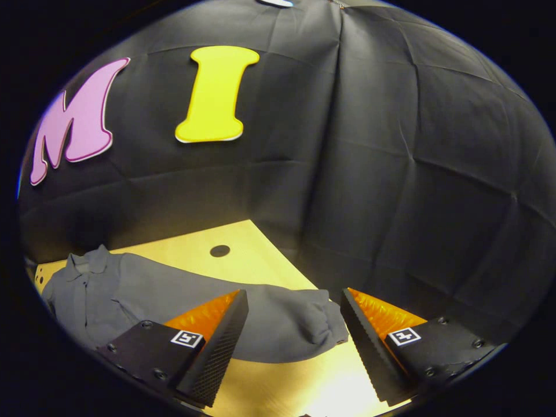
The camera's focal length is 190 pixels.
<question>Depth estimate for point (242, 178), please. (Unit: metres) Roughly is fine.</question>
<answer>~0.52 metres</answer>
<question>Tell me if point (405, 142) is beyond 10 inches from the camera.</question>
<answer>Yes</answer>
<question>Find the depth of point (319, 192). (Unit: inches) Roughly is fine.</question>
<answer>~23 inches</answer>
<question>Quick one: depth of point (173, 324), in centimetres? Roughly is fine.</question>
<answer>~8 centimetres</answer>
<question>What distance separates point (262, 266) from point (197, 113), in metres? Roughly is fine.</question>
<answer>~0.42 metres</answer>
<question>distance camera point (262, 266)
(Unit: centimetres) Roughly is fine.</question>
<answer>~37 centimetres</answer>
